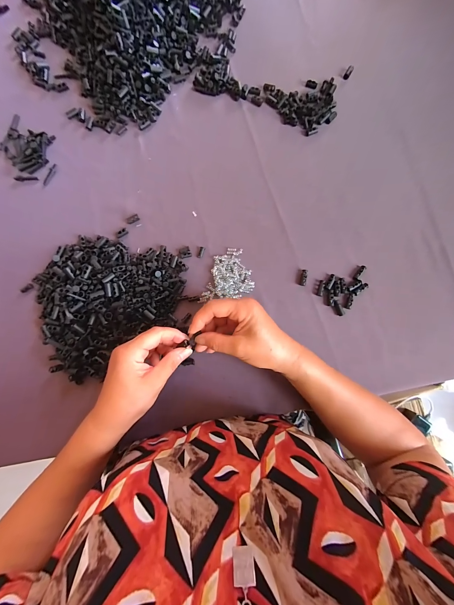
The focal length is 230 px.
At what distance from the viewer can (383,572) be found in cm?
15.8

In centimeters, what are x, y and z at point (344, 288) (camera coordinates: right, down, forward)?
(18.0, -2.1, 35.7)

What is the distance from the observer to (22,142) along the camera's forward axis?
0.358m

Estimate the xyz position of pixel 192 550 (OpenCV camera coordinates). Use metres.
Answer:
(-0.026, 0.188, 0.177)

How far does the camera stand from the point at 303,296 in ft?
1.192

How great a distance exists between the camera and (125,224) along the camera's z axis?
0.356m

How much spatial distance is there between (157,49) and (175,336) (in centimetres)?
44.5

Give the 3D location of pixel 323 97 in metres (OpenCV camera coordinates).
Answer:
(0.159, -0.337, 0.385)

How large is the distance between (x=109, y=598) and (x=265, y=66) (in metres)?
0.656

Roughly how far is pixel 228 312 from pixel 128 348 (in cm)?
11.8

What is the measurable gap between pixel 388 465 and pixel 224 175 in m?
0.447

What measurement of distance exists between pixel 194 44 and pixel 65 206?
334mm

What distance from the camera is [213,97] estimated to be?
0.380 metres

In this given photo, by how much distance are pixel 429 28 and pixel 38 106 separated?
0.723 meters

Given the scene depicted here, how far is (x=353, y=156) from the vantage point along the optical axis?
39.0 centimetres

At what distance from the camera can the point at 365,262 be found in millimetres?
367

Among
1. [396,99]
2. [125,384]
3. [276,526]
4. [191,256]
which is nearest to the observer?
[276,526]

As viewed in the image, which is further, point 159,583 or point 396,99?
point 396,99

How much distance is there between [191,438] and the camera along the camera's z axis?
0.291m

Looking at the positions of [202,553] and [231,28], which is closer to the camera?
[202,553]

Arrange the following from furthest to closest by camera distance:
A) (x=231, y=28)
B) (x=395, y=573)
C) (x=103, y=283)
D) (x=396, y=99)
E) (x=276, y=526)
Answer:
(x=396, y=99)
(x=231, y=28)
(x=103, y=283)
(x=276, y=526)
(x=395, y=573)

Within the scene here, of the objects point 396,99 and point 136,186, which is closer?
point 136,186

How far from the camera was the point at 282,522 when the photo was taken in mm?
191
